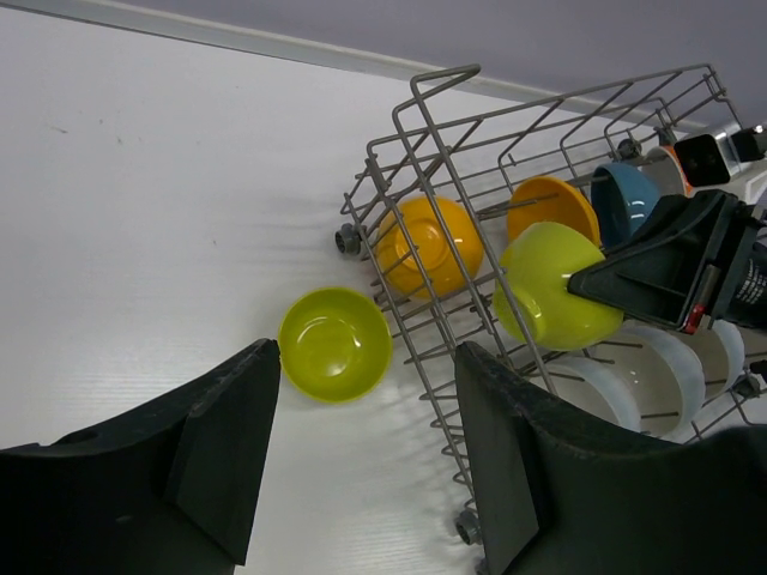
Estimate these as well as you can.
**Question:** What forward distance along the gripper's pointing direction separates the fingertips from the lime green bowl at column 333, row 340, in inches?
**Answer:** About 7.5 in

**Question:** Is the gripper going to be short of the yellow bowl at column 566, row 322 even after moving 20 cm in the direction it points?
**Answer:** No

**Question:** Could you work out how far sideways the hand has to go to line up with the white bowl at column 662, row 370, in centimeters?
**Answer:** Right: 27.7 cm

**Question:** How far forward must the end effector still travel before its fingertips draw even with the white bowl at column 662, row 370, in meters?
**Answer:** About 0.147 m

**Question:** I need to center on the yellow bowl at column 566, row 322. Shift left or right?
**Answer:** Right

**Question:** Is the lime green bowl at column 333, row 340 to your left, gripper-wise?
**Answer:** Yes

